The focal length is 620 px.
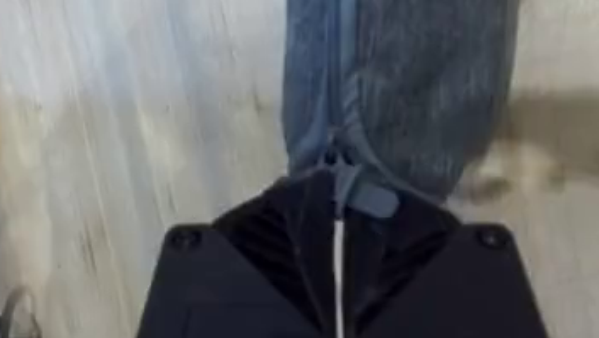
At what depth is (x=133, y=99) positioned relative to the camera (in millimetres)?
336

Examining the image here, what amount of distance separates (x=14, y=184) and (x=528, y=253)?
29.4 cm

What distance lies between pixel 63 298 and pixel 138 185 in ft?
0.305

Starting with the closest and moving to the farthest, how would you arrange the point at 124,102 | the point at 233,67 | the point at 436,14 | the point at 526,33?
the point at 436,14
the point at 526,33
the point at 233,67
the point at 124,102

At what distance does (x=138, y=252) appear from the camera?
13.87 inches

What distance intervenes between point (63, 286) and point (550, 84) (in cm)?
29.4

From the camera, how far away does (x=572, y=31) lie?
0.244 meters

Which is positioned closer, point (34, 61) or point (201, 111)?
point (201, 111)

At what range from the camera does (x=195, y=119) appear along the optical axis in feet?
1.059

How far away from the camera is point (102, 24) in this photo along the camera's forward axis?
0.336m

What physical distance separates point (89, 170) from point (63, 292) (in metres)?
0.080

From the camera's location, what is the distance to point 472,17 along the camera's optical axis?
220mm

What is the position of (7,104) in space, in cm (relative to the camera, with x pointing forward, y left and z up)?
(37.3, 17.0, 3.8)

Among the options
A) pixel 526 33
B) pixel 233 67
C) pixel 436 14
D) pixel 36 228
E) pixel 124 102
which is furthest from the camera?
pixel 36 228

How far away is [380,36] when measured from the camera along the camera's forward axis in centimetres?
20.3

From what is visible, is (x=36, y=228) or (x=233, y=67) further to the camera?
(x=36, y=228)

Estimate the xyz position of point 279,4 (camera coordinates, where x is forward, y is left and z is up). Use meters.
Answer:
(0.292, 0.009, 0.078)

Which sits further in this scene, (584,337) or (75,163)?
(75,163)

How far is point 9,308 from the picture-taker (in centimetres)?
40.1

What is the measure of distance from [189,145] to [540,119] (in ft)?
0.572

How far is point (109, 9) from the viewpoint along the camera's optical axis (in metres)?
0.332

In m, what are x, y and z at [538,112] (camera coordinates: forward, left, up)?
(0.254, -0.100, 0.023)

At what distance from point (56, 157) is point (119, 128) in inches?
1.93
